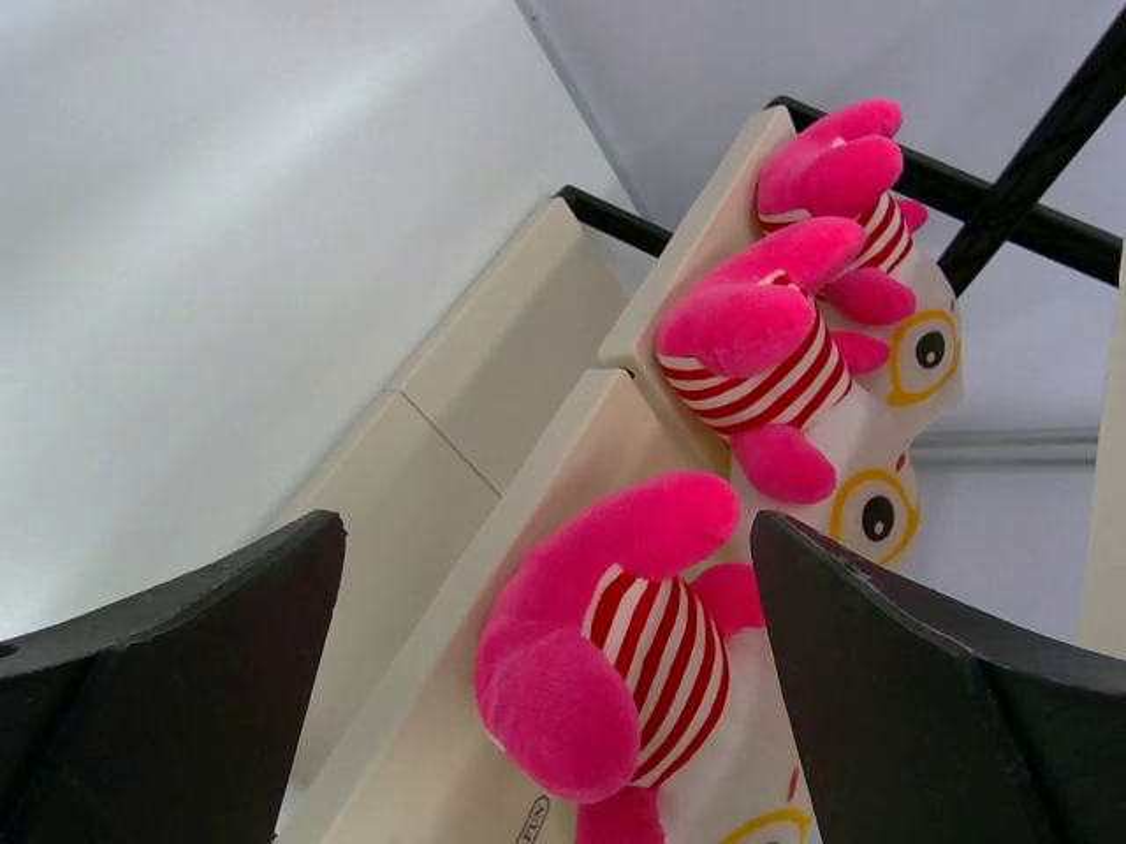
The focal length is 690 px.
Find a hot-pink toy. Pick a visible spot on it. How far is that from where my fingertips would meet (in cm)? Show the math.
Where the fingertips would meet: at (545, 521), depth ≈ 14.9 cm
Hot-pink toy: at (604, 669), depth ≈ 20.1 cm
Ahead = object depth - fingertip depth = 20.1 - 14.9 = 5.2 cm
Right of the fingertips ≈ 1.6 cm
Down from the fingertips ≈ 5.0 cm
Total distance = sqrt(ahead^2 + right^2 + down^2) = sqrt(5.2^2 + 1.6^2 + 5.0^2) = 7.4 cm
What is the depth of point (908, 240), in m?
0.383
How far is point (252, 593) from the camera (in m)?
0.105
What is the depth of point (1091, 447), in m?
0.649
